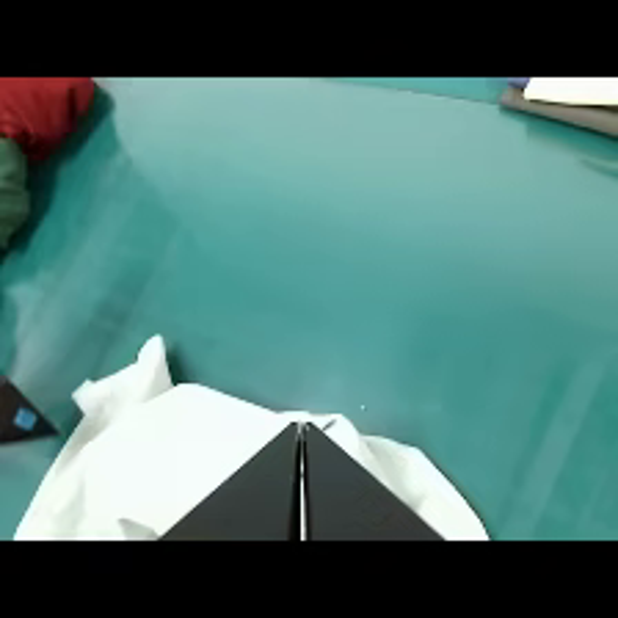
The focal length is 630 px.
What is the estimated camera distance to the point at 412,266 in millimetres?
548

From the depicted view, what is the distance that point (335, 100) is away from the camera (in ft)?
2.131

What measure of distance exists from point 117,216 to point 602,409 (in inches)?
19.63

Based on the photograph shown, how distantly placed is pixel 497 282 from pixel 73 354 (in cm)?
40.1

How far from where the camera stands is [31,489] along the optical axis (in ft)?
1.904

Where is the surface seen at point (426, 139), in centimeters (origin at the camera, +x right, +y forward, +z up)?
(14.9, 59.6, 19.2)

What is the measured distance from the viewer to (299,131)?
0.649 metres

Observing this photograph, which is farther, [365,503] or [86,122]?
[86,122]

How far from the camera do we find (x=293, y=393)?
21.02 inches

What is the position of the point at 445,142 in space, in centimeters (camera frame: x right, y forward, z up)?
(16.5, 58.9, 18.7)

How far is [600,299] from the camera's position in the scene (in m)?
0.488

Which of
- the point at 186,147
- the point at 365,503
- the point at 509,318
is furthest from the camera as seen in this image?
the point at 186,147

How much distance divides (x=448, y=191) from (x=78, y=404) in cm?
39.3

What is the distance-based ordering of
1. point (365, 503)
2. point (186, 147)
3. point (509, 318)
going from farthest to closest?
point (186, 147)
point (509, 318)
point (365, 503)

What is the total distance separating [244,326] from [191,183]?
188mm

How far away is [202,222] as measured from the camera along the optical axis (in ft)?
2.105

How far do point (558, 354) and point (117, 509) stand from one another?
1.208ft

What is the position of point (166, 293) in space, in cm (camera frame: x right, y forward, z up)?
(-9.9, 61.9, 4.9)

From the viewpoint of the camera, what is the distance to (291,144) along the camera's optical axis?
2.116 ft

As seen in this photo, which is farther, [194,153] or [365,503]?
[194,153]

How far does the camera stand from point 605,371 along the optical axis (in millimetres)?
466

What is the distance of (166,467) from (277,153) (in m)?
0.337

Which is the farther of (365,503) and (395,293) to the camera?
(395,293)
